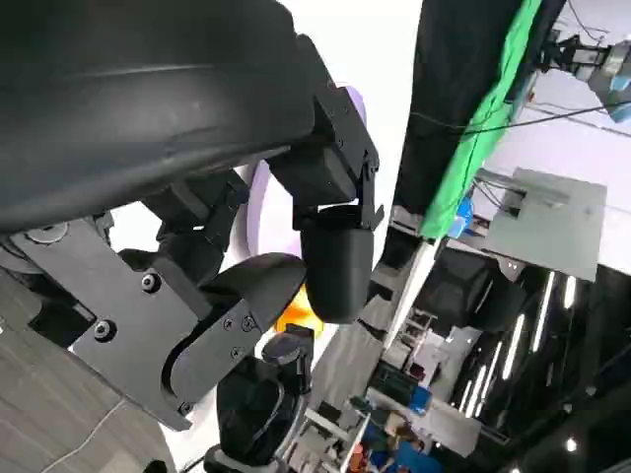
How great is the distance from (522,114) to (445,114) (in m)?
1.461

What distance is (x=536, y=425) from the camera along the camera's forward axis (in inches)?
171.41

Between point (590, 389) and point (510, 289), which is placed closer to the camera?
point (510, 289)

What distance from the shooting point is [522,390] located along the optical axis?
510.3 cm

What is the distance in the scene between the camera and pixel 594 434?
3.569m

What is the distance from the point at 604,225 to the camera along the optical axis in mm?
2087

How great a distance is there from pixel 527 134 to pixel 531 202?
2.516 ft

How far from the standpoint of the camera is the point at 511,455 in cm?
469.4

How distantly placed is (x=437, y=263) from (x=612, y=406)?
2.784 meters

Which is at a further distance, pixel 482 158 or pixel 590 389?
pixel 590 389

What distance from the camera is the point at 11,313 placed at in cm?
84.0

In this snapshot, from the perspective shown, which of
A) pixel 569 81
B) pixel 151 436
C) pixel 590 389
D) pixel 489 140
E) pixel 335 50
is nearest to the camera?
pixel 335 50

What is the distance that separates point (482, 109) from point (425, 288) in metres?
1.500

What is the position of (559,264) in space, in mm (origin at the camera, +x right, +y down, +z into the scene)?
(787, 88, 1269)

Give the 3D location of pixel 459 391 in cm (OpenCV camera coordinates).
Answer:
(207.3, 230.2, 575.4)

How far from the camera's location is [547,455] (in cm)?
405.4

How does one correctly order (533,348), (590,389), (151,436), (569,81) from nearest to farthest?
(151,436)
(569,81)
(590,389)
(533,348)

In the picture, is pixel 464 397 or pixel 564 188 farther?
pixel 464 397

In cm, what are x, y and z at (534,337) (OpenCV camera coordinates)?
(291.2, 136.1, 524.2)

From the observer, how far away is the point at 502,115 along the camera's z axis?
44.15 inches

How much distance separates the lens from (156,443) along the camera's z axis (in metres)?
1.578

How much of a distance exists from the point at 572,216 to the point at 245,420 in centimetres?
149.1

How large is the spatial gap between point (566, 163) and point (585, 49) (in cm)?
115.9
